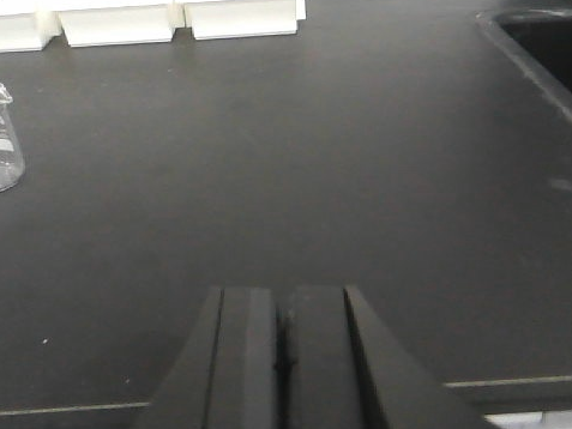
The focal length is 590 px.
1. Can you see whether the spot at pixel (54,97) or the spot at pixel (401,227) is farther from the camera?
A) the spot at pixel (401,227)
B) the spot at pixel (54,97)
B)
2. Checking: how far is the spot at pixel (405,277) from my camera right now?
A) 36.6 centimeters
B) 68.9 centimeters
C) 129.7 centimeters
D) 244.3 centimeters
A)
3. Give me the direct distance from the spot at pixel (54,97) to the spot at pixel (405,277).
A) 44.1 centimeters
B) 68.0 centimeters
A)
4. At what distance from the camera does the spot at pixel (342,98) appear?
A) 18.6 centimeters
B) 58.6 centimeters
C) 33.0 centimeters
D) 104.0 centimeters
B)
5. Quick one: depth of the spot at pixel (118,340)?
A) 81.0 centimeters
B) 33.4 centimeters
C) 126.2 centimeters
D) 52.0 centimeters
B)
